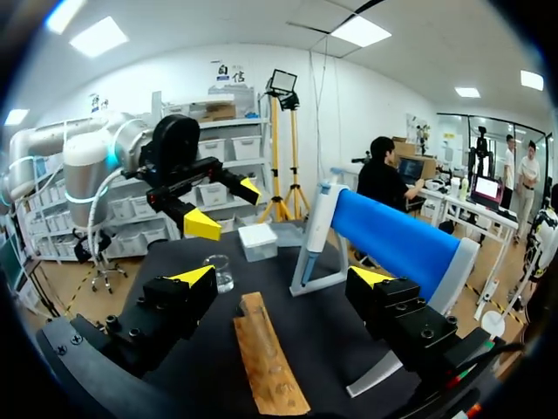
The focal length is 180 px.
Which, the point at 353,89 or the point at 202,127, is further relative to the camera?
the point at 353,89

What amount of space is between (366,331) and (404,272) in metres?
0.225

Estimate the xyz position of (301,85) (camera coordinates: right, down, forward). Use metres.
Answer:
(0.265, -1.689, 2.225)

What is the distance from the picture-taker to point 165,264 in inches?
20.30

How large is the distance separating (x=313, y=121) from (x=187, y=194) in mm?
1921

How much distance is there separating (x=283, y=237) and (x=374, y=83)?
11.631ft

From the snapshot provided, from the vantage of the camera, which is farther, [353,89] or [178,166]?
[353,89]

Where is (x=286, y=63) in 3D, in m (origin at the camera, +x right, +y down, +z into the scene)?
(0.054, -1.995, 2.061)

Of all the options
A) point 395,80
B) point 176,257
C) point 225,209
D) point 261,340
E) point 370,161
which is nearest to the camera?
point 261,340

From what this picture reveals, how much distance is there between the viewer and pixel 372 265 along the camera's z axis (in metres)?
1.528

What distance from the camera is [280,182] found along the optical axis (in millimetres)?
2469

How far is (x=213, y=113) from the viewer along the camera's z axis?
5.734ft

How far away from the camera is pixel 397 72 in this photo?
2370 millimetres

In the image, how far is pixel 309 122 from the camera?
242.7 centimetres

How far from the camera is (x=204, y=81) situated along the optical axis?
1799mm

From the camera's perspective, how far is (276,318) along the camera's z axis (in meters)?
0.344

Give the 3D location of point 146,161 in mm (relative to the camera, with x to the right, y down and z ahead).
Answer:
(-193, -60, 205)

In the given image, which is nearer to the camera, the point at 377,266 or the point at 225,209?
the point at 377,266

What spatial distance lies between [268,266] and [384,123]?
357.5 cm

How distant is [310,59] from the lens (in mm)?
2141

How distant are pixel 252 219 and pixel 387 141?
1.612m

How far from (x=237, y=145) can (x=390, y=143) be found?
1.424m

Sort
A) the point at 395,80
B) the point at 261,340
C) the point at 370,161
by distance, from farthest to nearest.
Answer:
the point at 395,80
the point at 370,161
the point at 261,340
